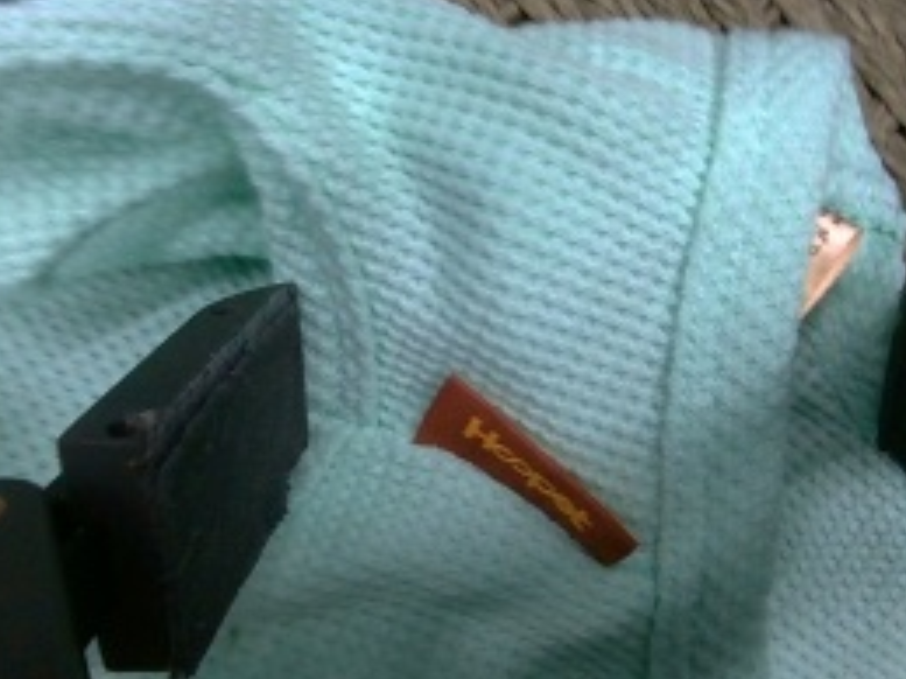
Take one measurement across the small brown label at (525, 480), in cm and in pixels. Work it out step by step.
Physical size ≈ 3.2 cm
Opposite edges: (434, 407), (620, 556)
Apparent size = √((620 - 434)² + (556 - 407)²) = 238 px
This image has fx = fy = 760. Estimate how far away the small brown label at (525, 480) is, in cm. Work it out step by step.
Distance from the camera = focal length · physical size / apparent size = 760 · 3.2 / 238 = 10.2 cm
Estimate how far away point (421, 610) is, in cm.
10.4
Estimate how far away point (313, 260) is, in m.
0.085
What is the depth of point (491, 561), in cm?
10.2
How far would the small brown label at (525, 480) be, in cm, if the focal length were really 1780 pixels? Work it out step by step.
Distance from the camera = focal length · physical size / apparent size = 1780 · 3.2 / 238 = 23.9 cm
